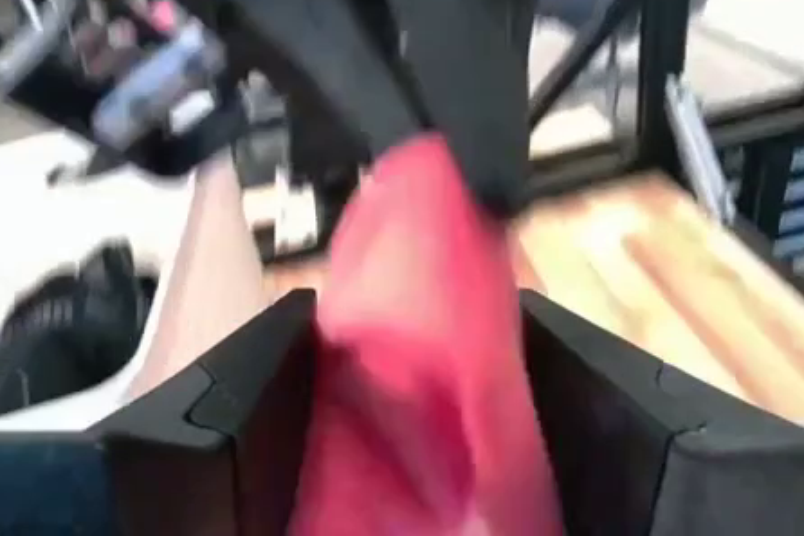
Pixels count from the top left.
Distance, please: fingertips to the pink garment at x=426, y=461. 0.035 m
